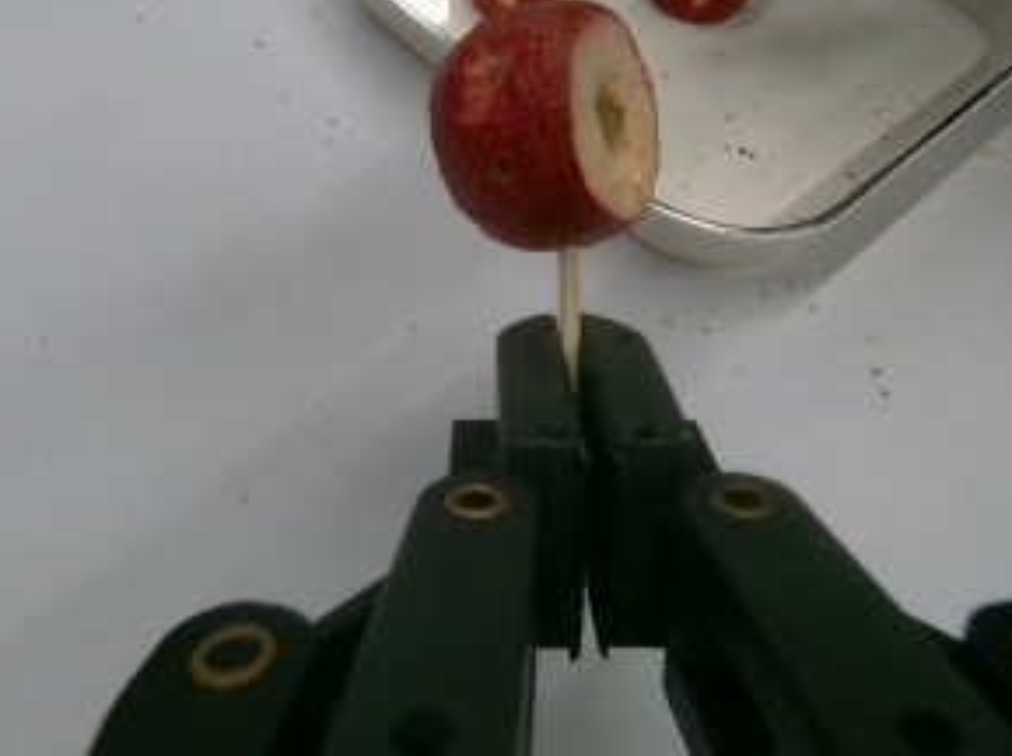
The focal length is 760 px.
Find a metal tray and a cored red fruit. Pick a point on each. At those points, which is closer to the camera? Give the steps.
Metal tray: pixel (828, 99), depth ~ 18.8 cm
Cored red fruit: pixel (541, 92), depth ~ 7.1 cm
Compare the depths: 7.1 < 18.8
Closer: cored red fruit
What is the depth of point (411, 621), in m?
0.055
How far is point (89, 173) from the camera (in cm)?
16.3
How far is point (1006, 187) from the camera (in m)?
0.180
